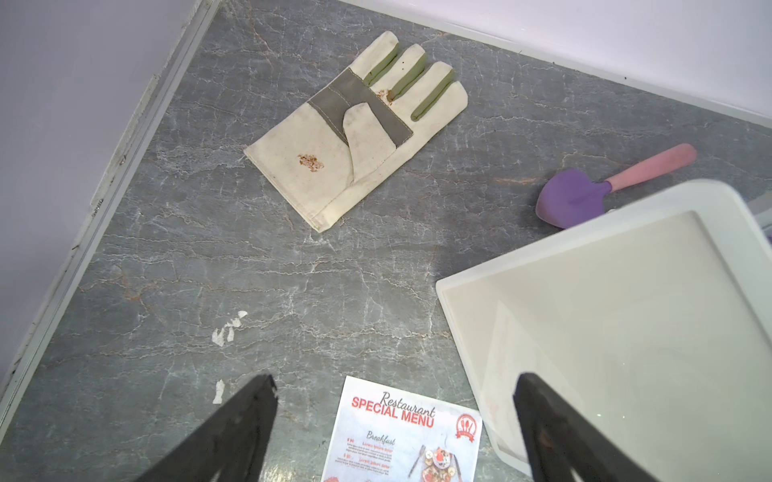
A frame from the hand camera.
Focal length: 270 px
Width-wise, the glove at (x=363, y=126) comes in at 0.13 metres.
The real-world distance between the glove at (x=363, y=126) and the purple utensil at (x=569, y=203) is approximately 0.26 metres.
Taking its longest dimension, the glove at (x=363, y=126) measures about 0.25 metres.
